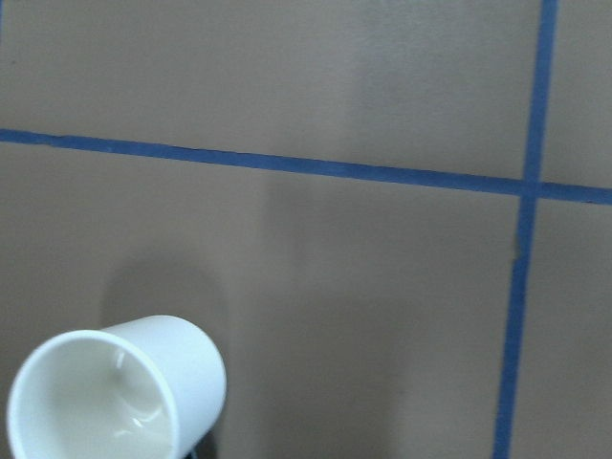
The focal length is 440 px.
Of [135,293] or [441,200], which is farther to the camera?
[135,293]

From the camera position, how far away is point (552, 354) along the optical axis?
0.883 ft

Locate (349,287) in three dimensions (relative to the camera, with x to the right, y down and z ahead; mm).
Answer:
(28, 39, 291)

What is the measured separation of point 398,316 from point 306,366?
0.228 ft

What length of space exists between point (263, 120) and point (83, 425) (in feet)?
0.739

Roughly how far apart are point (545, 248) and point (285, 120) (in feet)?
0.609

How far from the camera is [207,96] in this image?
31.2cm

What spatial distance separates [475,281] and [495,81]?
0.127 metres

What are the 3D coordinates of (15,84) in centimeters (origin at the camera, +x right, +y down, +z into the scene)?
(-22.4, -11.1, 33.9)

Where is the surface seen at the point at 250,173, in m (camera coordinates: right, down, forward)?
(-0.039, -0.038, 0.305)

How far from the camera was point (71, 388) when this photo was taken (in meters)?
0.264

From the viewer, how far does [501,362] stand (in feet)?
0.897

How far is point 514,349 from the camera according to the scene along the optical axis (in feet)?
0.894

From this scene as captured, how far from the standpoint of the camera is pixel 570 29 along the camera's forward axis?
274mm

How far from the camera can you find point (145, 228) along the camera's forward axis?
12.45 inches

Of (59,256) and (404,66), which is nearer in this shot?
(404,66)

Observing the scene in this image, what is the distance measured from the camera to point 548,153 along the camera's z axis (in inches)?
10.77

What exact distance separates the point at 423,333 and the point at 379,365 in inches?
1.39

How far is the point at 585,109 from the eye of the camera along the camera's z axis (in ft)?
0.889

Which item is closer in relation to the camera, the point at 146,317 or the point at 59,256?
the point at 146,317

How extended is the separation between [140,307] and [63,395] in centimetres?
7.4
